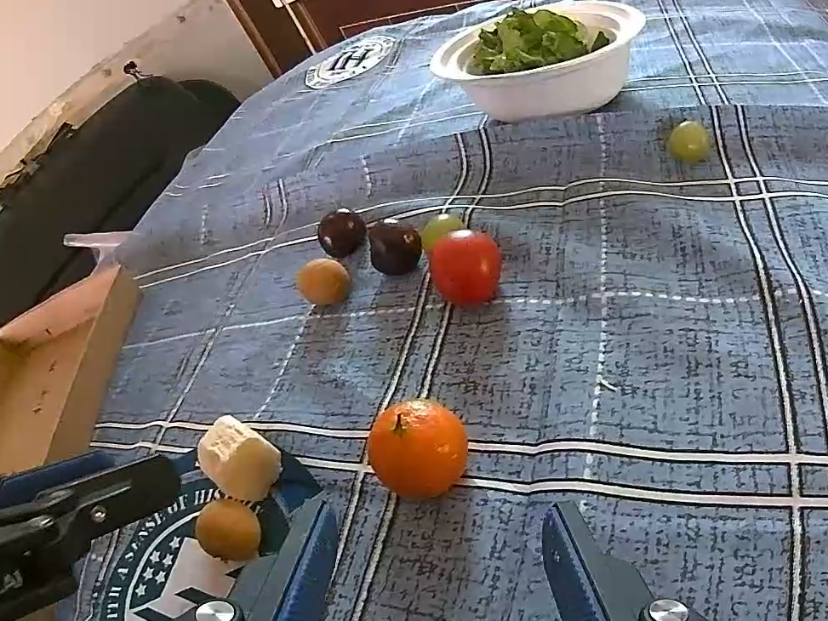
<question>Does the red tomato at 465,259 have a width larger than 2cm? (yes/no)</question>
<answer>yes</answer>
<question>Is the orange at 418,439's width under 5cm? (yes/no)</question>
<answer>yes</answer>
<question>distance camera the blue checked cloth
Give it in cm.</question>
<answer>15.5</answer>
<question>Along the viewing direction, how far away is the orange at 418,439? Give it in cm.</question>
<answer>16.8</answer>
